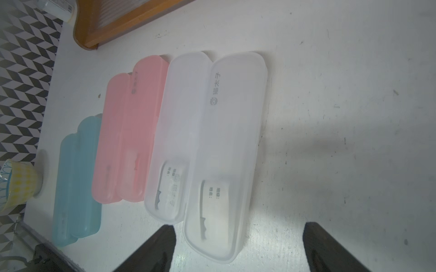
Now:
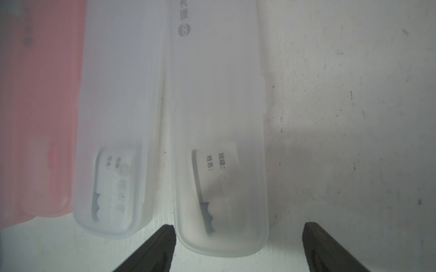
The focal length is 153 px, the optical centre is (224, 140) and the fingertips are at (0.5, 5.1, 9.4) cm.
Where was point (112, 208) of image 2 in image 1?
[167, 202]
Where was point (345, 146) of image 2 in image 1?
[337, 182]
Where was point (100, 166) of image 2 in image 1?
[163, 173]
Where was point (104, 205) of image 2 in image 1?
[162, 200]
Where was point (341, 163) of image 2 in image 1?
[333, 196]
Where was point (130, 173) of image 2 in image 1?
[180, 181]
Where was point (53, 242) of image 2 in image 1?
[129, 218]
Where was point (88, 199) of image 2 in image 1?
[154, 193]
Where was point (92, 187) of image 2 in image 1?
[157, 186]
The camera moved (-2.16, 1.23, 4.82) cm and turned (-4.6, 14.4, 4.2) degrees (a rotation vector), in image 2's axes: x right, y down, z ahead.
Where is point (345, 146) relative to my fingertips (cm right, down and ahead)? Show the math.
In image 1: (337, 182)
Lens distortion: small
Without the rotation = (337, 182) rotated by (4.6, -14.4, -4.2) degrees = (287, 159)
Shift in x = 287 - 345 = -58 px
Pixels from centre = 287 - 224 = 63 px
Depth = (focal length · move right - pixels from centre · move ahead) / shift = (153 · (-2.16) - 63 · 4.82) / (-58) = (-330.48 - 303.66) / (-58) = -634.14 / (-58) = 10.9 cm
Right of the camera = (x - centre x) · depth / focal length = (345 - 224) · 10.9 / 153 = 8.6 cm
Down from the camera = (y - centre y) · depth / focal length = (146 - 140) · 10.9 / 153 = 0.4 cm
Offset = (right, down, depth) - fingertips = (8.6, 0.4, 10.9) - (0.5, 5.1, 9.4) = (8.1, -4.7, 1.5) cm
Would the fingertips close on that exact spot? no
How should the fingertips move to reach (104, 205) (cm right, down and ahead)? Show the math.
In image 1: (162, 200)
Lens distortion: small, but non-square pixels can throw off triangulation
Estimated depth ≈ 13.1 cm
Right of the camera ≈ -10.4 cm
Down from the camera ≈ 5.3 cm
Offset = (right, down, depth) - fingertips = (-10.4, 5.3, 13.1) - (0.5, 5.1, 9.4) = (-10.9, 0.2, 3.7) cm
Would the fingertips close on that exact spot? no
